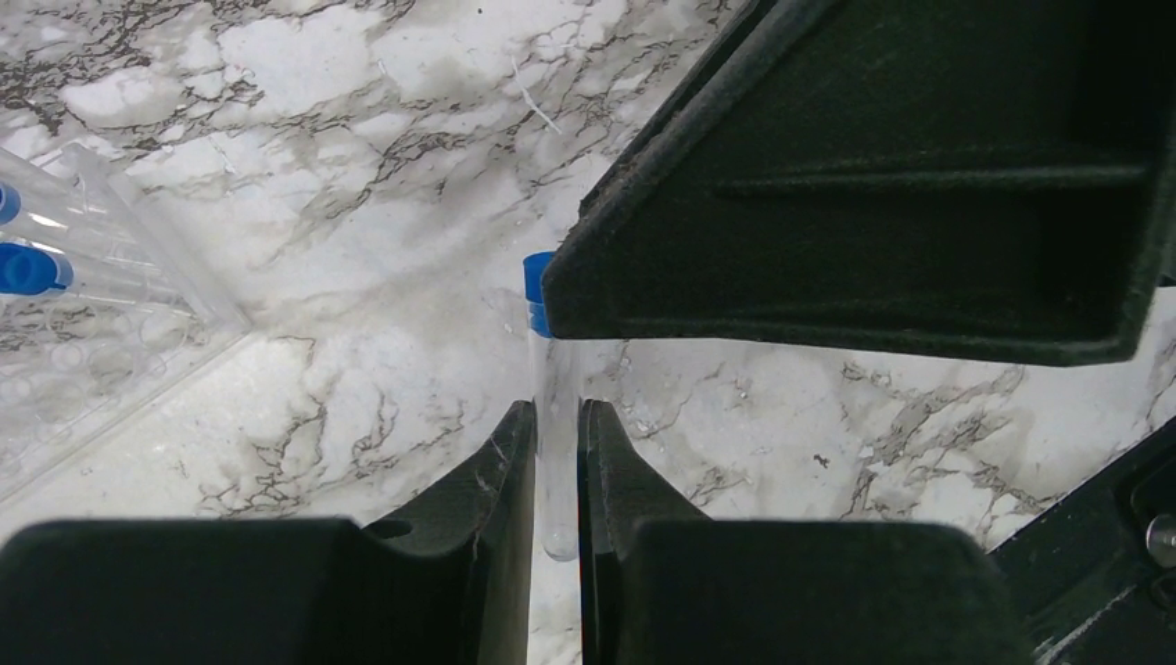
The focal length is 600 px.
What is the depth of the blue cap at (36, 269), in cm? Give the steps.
True span ≈ 1.2 cm
Edge pixels: (36, 248), (36, 294)
Span in the image = 294 - 248 = 46 px
Distance = focal length × true span / span in the image = 600 × 1.2 / 46 = 15.7 cm
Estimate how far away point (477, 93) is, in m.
0.26
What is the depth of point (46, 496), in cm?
22.0
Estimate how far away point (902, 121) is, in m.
0.08
